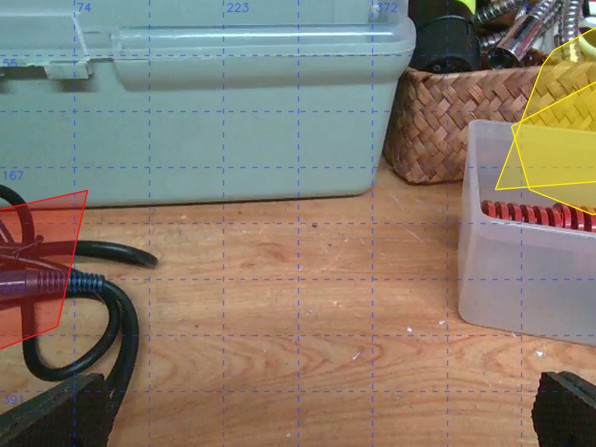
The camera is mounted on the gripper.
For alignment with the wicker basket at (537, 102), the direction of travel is right.
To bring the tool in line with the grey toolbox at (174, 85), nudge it left.
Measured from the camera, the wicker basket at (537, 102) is 30.9 centimeters away.
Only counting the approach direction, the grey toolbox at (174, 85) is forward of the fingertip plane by 18.9 centimeters.
